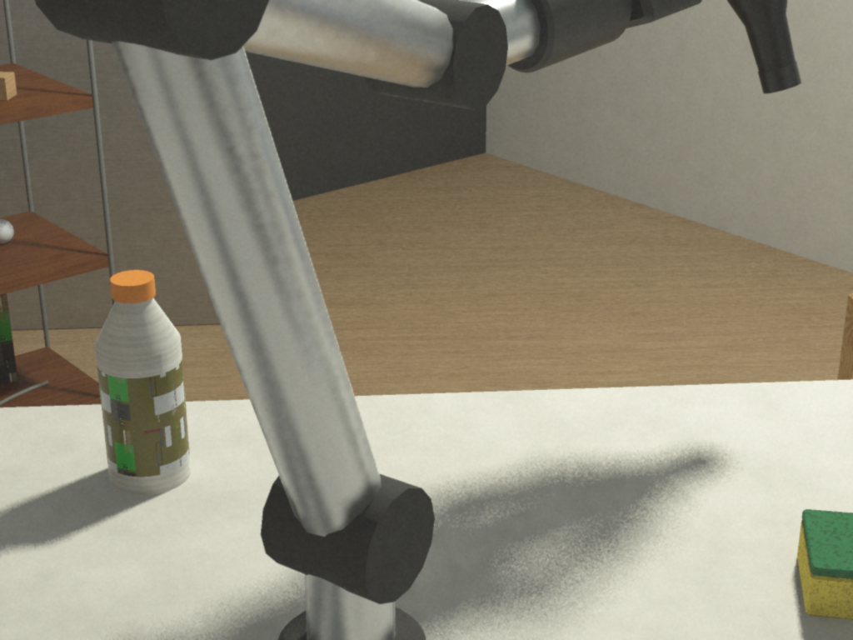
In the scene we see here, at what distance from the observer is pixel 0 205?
10.244ft

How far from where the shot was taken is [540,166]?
4.39 meters

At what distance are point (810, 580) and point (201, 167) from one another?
0.49 metres

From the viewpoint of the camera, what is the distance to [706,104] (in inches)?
149.84

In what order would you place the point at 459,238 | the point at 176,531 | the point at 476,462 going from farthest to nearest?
the point at 459,238
the point at 476,462
the point at 176,531

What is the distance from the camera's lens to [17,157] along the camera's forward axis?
10.109 feet

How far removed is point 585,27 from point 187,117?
42.1 cm

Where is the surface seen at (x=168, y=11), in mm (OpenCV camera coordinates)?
(-95, -113, 508)

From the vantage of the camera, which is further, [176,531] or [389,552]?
[176,531]

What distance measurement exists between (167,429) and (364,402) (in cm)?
20.0

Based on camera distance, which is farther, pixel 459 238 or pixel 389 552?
pixel 459 238

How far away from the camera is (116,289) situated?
0.96 meters

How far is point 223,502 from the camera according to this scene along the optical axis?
993mm

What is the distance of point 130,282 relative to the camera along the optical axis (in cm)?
96.0

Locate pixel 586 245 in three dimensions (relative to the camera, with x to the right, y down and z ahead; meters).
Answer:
(0.434, -0.203, 3.769)

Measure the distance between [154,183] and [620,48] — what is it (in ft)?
5.04

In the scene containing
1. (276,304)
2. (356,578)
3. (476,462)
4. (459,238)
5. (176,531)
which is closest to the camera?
(276,304)

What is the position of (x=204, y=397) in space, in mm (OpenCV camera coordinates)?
(-469, 164, 2926)

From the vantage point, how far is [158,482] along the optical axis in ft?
3.28

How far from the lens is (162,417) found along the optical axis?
38.72 inches

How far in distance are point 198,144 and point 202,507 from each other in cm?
46.9

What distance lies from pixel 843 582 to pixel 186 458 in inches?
18.35

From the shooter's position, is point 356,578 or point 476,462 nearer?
point 356,578
